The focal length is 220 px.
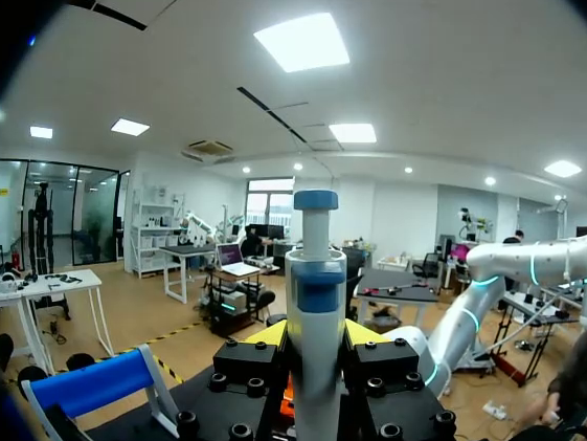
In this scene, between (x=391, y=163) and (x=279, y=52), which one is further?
(x=391, y=163)

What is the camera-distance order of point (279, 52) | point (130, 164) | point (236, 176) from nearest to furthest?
point (279, 52)
point (130, 164)
point (236, 176)

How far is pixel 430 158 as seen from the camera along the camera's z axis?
3.103 meters

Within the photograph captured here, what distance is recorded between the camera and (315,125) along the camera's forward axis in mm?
2892

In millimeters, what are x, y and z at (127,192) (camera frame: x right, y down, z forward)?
(-3722, -712, 3911)

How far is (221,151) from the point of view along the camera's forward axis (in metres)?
4.177

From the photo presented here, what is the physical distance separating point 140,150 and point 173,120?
1851mm

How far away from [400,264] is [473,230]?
1629mm

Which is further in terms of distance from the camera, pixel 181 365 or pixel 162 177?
pixel 162 177

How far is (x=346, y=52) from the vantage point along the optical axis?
1296 mm

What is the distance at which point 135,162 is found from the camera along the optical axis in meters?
3.776

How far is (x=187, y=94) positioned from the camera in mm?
2068

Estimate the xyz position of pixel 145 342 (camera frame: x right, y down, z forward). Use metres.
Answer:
(-1.542, 1.167, 1.636)

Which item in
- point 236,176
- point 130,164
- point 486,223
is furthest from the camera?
point 236,176

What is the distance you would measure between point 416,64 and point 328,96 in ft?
3.440

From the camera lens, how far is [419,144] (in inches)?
112.55

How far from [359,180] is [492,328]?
4.191 m

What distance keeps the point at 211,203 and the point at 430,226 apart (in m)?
5.445

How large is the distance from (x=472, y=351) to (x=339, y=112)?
10.174 ft

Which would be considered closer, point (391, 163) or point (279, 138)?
point (279, 138)

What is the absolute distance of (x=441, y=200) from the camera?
4.355m

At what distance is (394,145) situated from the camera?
10.250 ft

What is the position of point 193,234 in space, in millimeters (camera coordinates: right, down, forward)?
(-2084, 246, 4271)
